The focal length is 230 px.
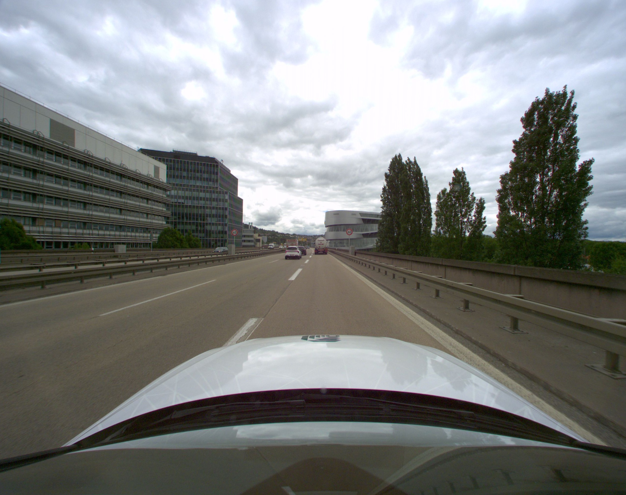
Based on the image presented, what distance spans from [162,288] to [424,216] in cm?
3471

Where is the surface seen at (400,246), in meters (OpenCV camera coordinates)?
(13.47, 0.03, 37.91)

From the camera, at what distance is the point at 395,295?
7.38m

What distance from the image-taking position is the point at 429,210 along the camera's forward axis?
117 ft

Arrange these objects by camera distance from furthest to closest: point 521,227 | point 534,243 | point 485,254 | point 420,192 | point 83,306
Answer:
point 420,192 > point 485,254 > point 521,227 > point 534,243 > point 83,306

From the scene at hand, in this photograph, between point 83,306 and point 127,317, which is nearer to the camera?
point 127,317

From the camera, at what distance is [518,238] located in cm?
1632

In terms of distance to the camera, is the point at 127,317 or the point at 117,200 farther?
the point at 117,200

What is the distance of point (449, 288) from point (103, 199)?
72.2 meters

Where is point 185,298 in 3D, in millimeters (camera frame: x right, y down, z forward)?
(-3989, 1578, 7107)

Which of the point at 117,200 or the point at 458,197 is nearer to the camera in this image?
the point at 458,197

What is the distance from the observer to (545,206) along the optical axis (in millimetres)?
15233

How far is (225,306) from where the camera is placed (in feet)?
20.3

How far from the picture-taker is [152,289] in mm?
8908

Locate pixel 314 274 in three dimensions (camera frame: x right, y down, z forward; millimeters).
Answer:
(-192, 1597, 13546)

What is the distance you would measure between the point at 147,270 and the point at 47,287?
585cm

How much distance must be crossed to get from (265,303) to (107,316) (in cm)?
351

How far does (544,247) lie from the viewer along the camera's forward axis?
49.3ft

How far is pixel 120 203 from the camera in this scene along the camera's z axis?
58.3m

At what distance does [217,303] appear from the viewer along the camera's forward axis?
21.1 ft

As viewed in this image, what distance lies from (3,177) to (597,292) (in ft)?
214

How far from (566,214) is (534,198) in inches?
112

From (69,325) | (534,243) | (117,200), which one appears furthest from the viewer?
(117,200)
